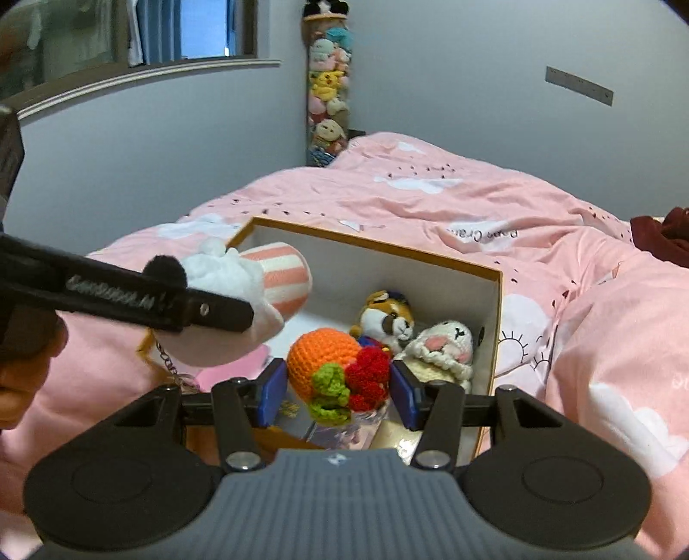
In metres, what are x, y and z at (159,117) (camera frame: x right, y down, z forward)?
(-0.769, -0.722, 1.047)

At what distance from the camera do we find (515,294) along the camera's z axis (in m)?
0.391

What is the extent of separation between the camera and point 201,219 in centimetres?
52.1

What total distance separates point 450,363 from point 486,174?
0.650 m

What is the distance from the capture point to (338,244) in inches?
13.95

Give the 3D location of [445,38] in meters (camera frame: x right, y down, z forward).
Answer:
(0.595, -1.455, 1.366)

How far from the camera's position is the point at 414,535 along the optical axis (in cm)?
3.5

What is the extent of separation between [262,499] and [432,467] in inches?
1.27

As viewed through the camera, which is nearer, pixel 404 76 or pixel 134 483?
pixel 134 483

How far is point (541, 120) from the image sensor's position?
1373 mm

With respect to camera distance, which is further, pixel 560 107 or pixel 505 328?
pixel 560 107

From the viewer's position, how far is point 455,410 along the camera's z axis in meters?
0.081

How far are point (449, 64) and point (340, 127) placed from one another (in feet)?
2.670

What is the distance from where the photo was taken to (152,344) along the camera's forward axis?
0.888 feet

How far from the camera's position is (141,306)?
0.328ft

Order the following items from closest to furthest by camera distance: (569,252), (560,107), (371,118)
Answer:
1. (569,252)
2. (560,107)
3. (371,118)

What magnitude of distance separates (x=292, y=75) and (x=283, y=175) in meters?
1.397

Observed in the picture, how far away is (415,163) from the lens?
91.8cm

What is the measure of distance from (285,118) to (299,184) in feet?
4.426

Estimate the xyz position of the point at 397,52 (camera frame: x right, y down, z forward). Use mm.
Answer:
(338, -1449, 1547)

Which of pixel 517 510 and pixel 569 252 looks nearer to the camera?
pixel 517 510

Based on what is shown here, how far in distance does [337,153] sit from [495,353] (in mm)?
1998

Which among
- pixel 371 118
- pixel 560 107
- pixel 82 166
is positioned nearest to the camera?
pixel 82 166
